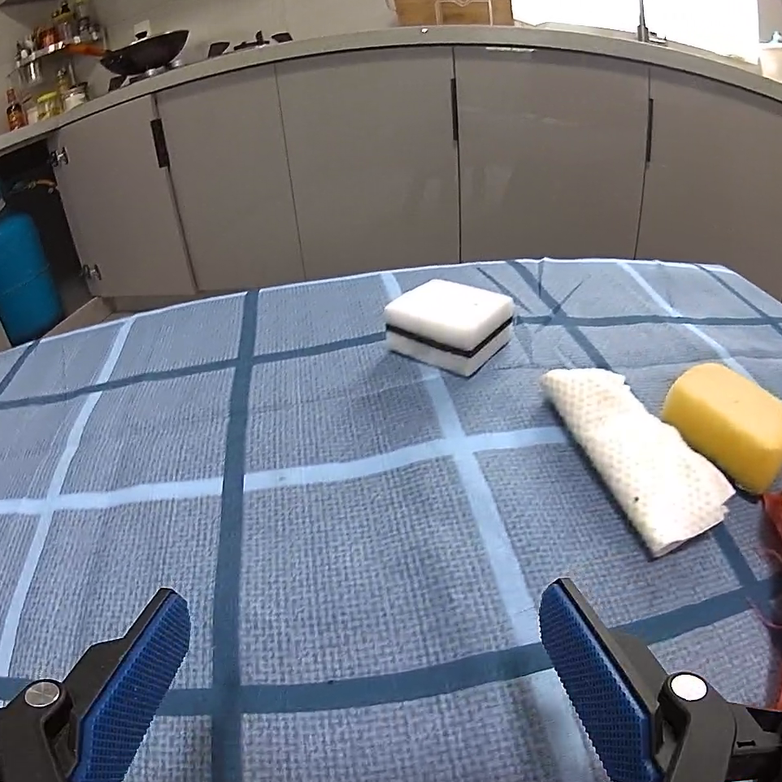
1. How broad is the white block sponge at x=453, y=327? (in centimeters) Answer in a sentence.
It's about 7.1 cm across.
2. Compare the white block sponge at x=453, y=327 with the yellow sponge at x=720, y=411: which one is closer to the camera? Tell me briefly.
The yellow sponge, by the look of it.
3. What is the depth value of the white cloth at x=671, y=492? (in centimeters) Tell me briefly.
17.8 cm or so.
